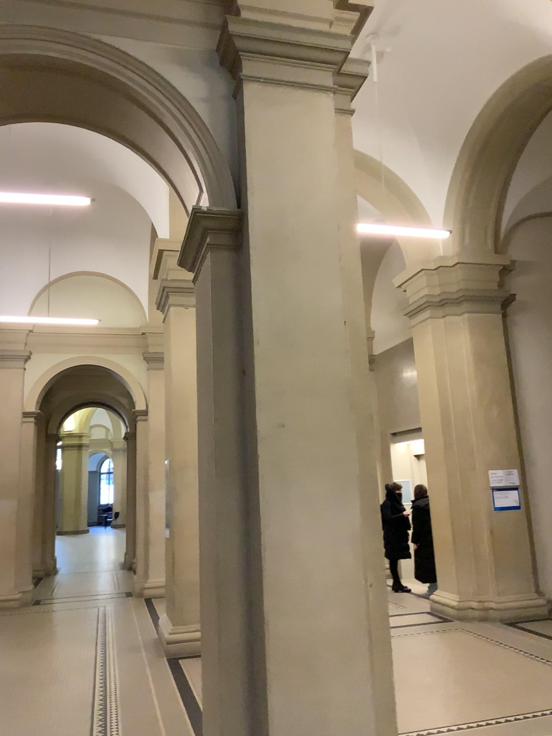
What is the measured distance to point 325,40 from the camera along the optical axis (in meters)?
3.50

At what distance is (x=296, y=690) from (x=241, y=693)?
12.2 inches

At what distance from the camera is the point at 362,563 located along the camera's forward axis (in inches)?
121

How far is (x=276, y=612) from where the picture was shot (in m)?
2.87

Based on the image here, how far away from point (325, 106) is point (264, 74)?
0.40m

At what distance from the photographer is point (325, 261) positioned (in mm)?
3305

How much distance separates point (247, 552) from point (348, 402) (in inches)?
35.9

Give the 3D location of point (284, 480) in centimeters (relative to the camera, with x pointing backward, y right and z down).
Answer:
(-301, 5, 59)

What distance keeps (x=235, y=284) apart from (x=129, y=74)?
135cm

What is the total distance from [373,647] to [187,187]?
2965mm

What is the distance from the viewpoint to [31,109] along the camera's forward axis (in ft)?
12.2

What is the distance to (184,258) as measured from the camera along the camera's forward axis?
11.4ft

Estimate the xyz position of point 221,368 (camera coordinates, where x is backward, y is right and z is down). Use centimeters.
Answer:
(-320, -28, 4)

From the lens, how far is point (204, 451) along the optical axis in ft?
10.5

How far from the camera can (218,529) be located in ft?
10.3

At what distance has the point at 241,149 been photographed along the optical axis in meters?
3.37

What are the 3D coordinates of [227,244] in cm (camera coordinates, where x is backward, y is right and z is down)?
(-332, -26, -63)

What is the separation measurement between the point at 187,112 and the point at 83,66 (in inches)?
24.1
